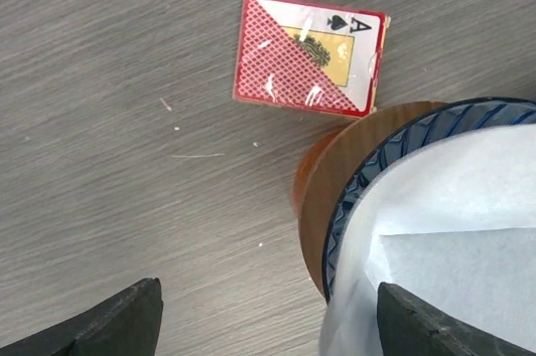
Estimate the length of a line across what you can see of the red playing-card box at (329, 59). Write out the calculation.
Physical span ≈ 9.1 cm
Opposite edges: (239, 45), (379, 67)
Apparent span = √((379 - 239)² + (67 - 45)²) = 142 px
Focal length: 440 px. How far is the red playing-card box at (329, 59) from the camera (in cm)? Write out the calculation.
Distance from the camera = focal length · physical span / apparent span = 440 · 9.1 / 142 = 28.2 cm
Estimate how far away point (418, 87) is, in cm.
30.4
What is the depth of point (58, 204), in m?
0.314
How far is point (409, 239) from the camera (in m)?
0.131
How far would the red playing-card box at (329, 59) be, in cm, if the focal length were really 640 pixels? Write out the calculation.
Distance from the camera = focal length · physical span / apparent span = 640 · 9.1 / 142 = 41.0 cm
